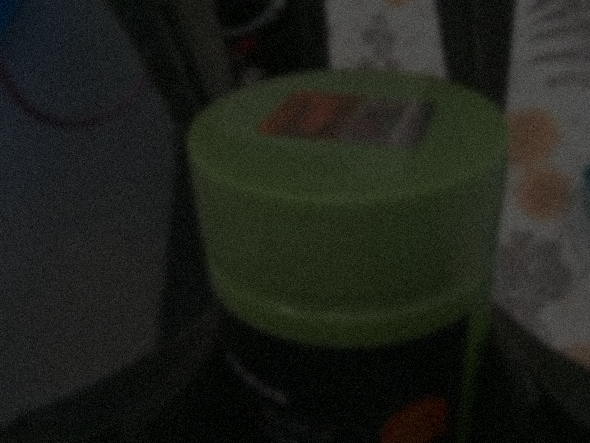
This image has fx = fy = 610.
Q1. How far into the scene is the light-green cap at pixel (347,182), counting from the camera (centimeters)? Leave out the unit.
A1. 7.7

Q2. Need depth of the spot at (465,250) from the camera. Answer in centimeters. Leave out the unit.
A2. 8.4

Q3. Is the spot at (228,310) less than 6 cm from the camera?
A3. No

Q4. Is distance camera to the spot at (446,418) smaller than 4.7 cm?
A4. No

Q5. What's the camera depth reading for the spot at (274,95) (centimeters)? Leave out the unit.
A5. 10.4

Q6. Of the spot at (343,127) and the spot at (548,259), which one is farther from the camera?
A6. spot at (548,259)

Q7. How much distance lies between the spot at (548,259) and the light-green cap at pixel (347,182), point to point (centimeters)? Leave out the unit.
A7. 24.4

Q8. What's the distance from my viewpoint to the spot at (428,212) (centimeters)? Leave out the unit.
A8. 7.7

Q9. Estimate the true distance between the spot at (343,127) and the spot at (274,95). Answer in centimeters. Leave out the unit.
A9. 1.8

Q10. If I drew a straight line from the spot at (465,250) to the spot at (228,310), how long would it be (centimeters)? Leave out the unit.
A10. 3.7

